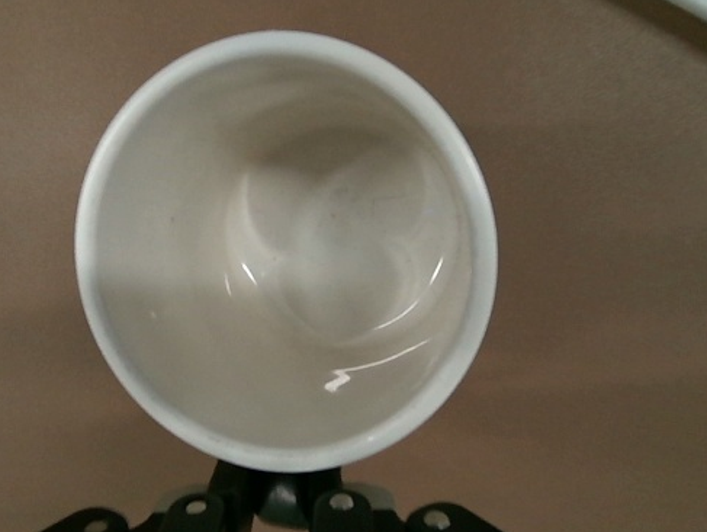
How far does the camera sit from the spot at pixel 208,29? Give it in centimetres. 21 cm
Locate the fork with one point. not visible
Along the viewing direction, how far away is the mug @ 289,242? Give it in centimetres. 20 cm
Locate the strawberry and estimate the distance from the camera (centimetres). not found
